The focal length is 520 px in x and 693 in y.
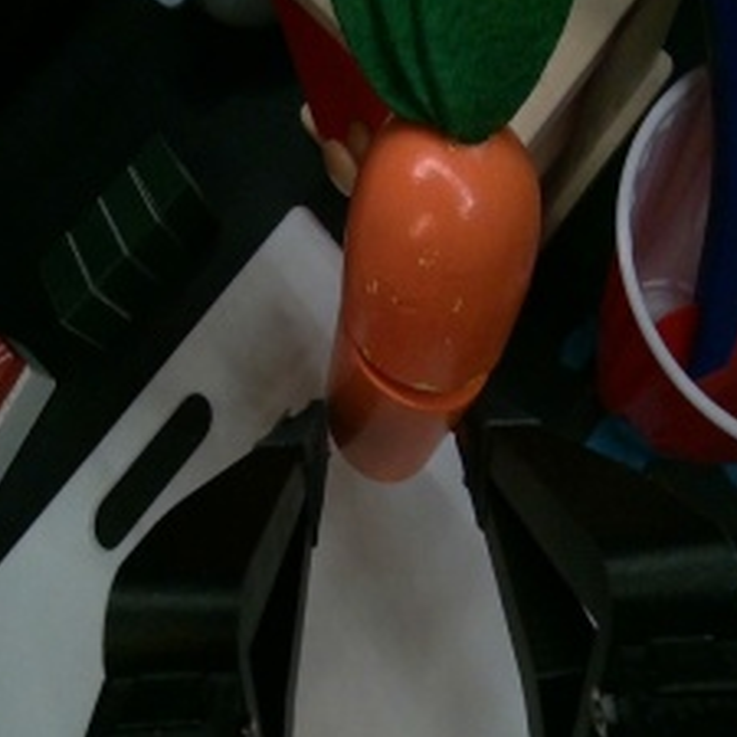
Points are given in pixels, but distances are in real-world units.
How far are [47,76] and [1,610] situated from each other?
0.278 metres

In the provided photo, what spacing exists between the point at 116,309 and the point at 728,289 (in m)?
0.292

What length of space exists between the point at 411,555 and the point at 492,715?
0.062 meters

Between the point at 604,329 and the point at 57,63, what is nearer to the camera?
the point at 604,329

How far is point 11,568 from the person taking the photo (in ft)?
0.940

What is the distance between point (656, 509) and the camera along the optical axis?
82 mm

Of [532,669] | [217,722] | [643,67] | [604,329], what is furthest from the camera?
[643,67]

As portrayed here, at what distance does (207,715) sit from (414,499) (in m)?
0.189

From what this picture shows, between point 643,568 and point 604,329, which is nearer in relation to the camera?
point 643,568

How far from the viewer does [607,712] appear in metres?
0.075

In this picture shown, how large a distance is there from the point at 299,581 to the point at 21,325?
0.300 m

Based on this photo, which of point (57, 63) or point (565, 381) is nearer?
point (565, 381)

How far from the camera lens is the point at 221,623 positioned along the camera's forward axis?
71 millimetres

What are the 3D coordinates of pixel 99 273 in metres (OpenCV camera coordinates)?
(-0.144, -0.038, 0.272)

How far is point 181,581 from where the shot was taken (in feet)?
0.239

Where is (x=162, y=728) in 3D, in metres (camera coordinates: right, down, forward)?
(-0.027, 0.036, 0.067)

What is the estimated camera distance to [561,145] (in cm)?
22.0

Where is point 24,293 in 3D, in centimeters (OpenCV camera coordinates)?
(-22.5, -3.7, 33.0)

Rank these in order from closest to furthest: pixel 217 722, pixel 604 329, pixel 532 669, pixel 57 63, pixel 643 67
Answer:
pixel 217 722 → pixel 532 669 → pixel 604 329 → pixel 643 67 → pixel 57 63

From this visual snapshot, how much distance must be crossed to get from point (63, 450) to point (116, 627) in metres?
0.268

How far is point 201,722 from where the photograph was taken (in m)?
0.068

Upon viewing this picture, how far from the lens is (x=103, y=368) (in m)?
0.304

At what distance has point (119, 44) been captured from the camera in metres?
0.363
